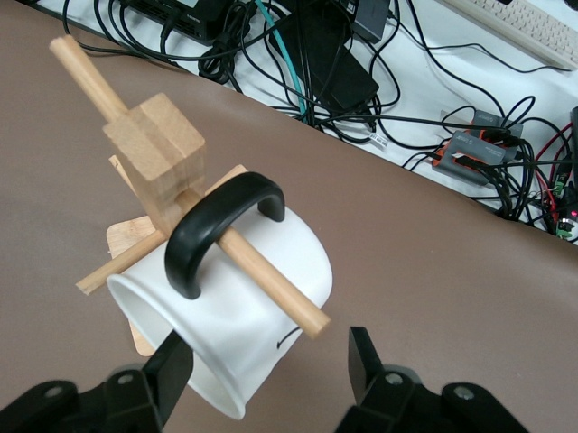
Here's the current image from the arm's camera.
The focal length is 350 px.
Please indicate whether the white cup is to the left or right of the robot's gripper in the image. left
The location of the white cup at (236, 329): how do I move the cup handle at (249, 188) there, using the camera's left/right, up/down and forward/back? 0.7 centimetres to the left, 6.0 centimetres down, 0.7 centimetres forward
